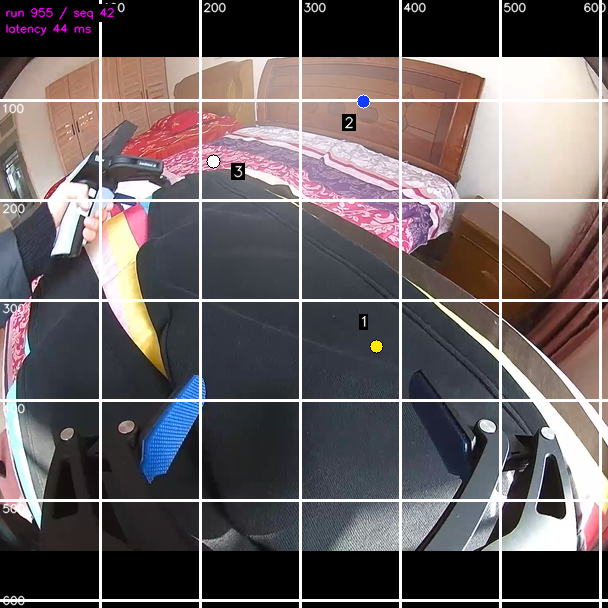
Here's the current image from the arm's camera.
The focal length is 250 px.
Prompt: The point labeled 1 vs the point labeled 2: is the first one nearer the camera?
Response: yes

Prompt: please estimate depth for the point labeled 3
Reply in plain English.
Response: 46.6 inches from the camera.

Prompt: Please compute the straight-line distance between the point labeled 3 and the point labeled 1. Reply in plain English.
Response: Around 56.1 inches.

